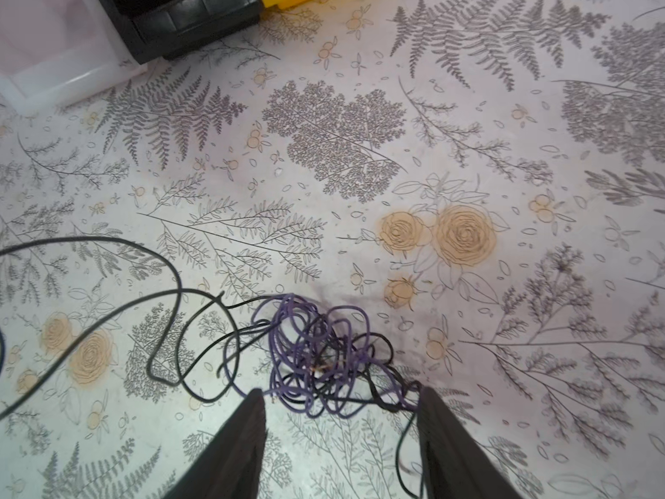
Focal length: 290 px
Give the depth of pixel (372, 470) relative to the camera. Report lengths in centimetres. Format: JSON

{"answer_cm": 17.0}

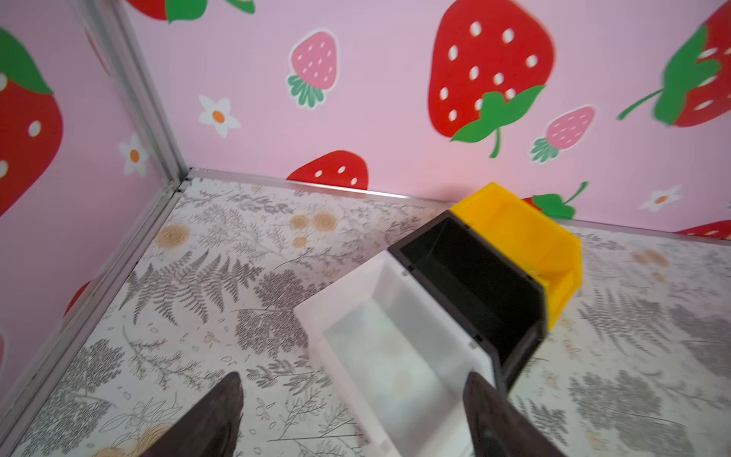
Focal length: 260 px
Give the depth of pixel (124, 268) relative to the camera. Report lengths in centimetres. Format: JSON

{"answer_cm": 33.1}

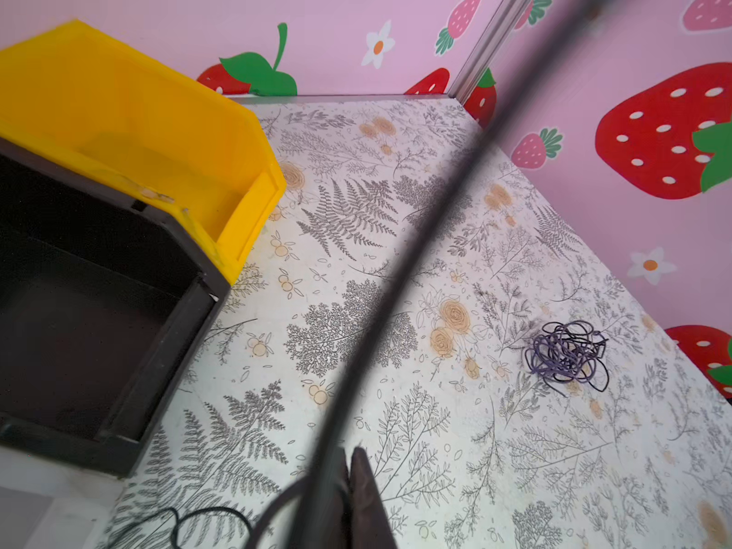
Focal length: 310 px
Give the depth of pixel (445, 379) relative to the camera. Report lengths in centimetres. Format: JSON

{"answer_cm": 29.9}

